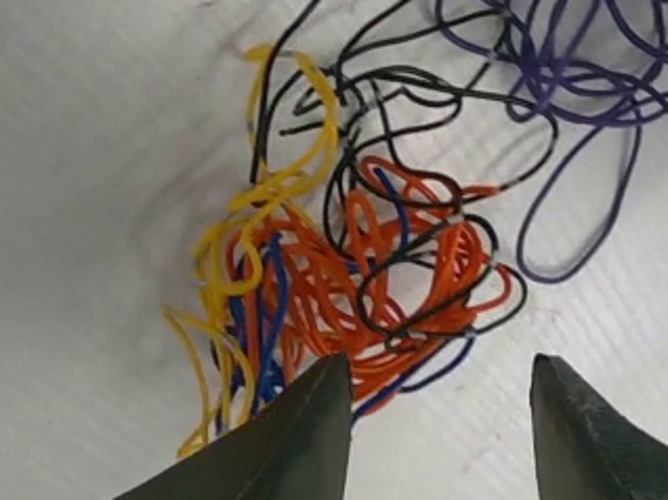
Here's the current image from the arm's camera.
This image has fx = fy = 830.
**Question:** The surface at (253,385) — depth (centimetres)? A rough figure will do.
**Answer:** It's roughly 16 cm from the lens.

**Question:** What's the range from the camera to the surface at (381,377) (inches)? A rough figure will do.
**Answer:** It's 7 in away.

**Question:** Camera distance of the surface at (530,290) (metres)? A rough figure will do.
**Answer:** It's roughly 0.22 m from the lens.

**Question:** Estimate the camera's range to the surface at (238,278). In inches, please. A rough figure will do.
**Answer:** 7 in from the camera.

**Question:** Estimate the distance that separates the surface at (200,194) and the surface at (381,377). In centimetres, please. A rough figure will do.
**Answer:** They're about 6 cm apart.

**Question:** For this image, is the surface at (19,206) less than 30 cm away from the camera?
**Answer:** Yes.

